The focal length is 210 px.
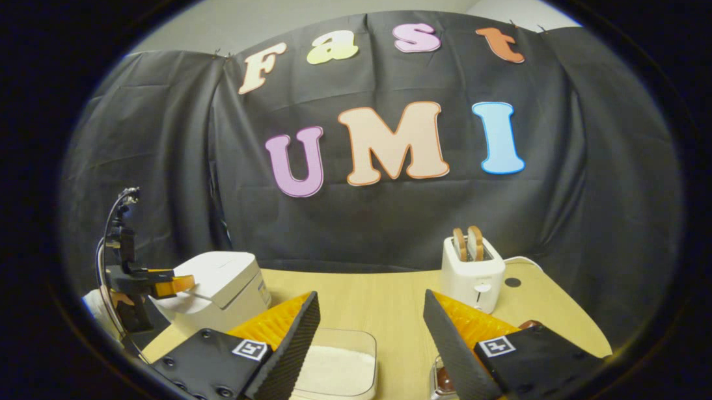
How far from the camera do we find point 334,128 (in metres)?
0.718

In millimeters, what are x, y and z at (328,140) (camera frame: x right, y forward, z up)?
(-100, 734, 247)

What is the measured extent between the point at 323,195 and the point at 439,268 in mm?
556

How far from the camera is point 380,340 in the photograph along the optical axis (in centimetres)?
36.2

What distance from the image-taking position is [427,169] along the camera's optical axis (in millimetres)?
688

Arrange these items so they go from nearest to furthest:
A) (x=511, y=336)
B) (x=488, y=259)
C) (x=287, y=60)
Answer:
1. (x=511, y=336)
2. (x=488, y=259)
3. (x=287, y=60)

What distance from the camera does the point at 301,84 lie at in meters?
0.726

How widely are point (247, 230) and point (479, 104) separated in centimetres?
112.8

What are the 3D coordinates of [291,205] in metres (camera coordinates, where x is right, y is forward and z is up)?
(-0.264, 0.837, -0.025)

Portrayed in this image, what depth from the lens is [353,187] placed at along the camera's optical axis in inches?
29.81

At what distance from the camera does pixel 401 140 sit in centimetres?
67.8

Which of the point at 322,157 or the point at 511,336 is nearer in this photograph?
the point at 511,336

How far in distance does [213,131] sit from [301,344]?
107.4 cm

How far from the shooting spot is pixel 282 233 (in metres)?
0.866

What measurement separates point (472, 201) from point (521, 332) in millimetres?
704

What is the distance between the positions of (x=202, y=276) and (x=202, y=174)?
2.178 ft

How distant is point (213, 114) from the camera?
30.76 inches

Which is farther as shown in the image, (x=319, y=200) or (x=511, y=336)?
(x=319, y=200)

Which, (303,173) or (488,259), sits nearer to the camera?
(488,259)

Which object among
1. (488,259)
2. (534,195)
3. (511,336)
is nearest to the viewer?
(511,336)

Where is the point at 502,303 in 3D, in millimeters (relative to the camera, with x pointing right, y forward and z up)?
(381, 384, -304)

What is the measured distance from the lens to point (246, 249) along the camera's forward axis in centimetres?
87.3

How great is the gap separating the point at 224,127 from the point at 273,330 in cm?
105.4
